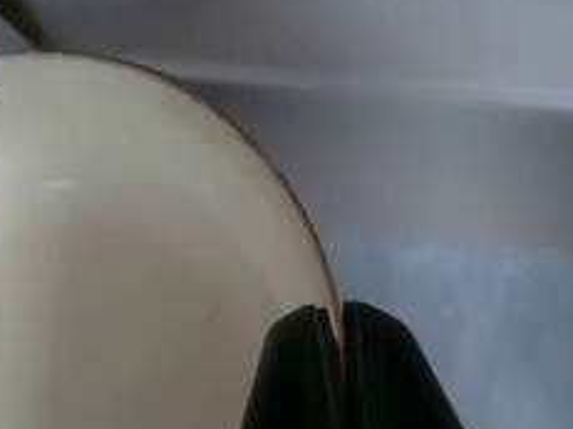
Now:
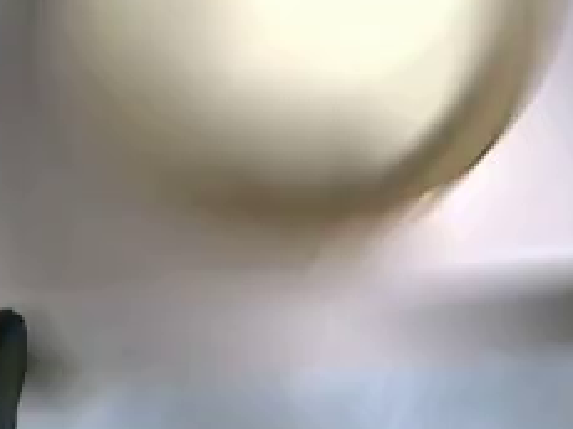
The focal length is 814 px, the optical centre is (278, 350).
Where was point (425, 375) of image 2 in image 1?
[524, 283]
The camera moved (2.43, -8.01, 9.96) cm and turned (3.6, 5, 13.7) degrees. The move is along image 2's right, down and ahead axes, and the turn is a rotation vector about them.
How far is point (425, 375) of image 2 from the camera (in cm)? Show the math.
In image 1: (524, 283)
Lens distortion: small
With the camera's turn undone = (524, 283) rotated by (-3.6, -5, -13.7) degrees = (432, 288)
Parallax in y = 288 − 375 = -87 px
Pixels from centre = 288 − 350 = -62 px
Depth = (focal length × move down − pixels from centre × move ahead) / parallax = (814 × (-8.01) − (-62) × 9.96) / (-87) = (-6520.14 − (-617.52)) / (-87) = -5902.62 / (-87) = 67.8 cm
